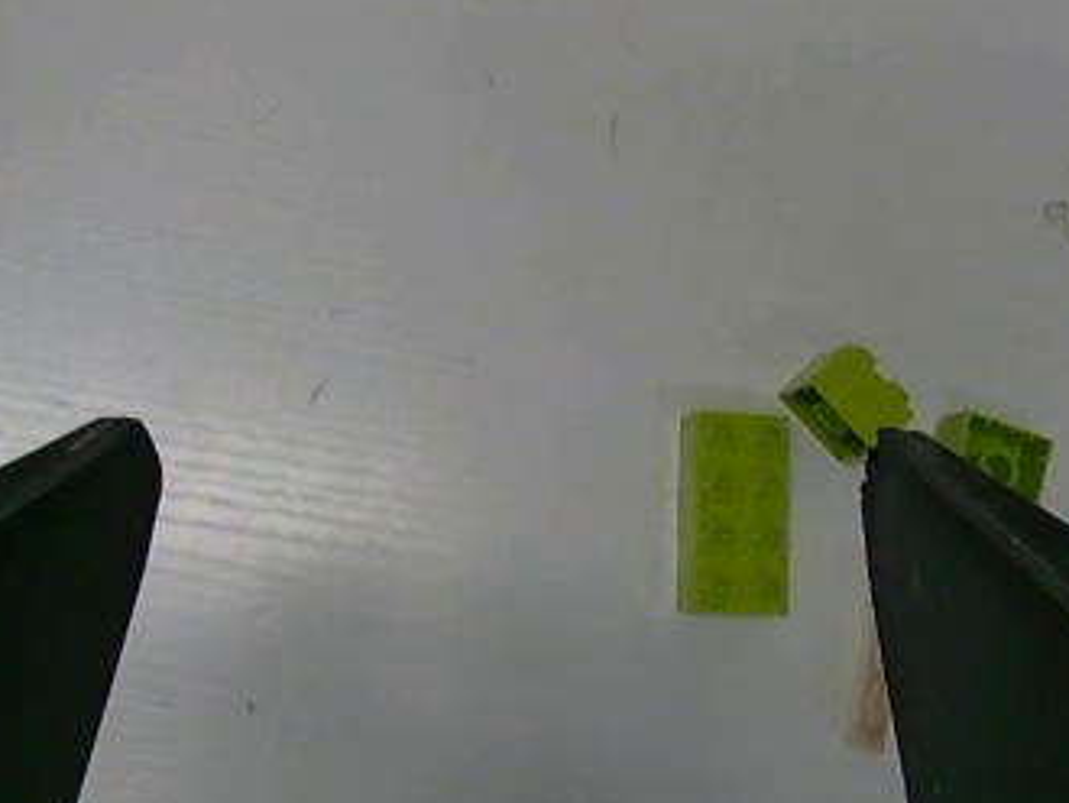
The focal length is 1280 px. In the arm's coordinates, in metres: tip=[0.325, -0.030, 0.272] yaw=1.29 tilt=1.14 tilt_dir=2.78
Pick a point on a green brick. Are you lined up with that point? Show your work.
Green brick: at (730, 454)
Spot straight below the gripper: (376, 566)
Error right in the picture ≈ 0.108 m
Error up in the picture ≈ 0.035 m
Picture right, in the arm's axes = (cos(yaw), sin(yaw)) = (cos(1.29), sin(1.29)) = (0.277, 0.961)
Picture up, in the arm's axes = (-sin(yaw), cos(yaw)) = (-0.961, 0.277)
Move = error right · picture right + error up · picture up = 0.108 · (0.277, 0.961) + 0.035 · (-0.961, 0.277) = (-0.004, 0.113) m
Target = tip + move = (0.325, -0.030) + (-0.004, 0.113) = (0.321, 0.083) m
Length of the move = √((-0.004)² + 0.113²) = 0.113 m
Lined up (within 0.02 m)? 0.113 ≥ 0.02, so no
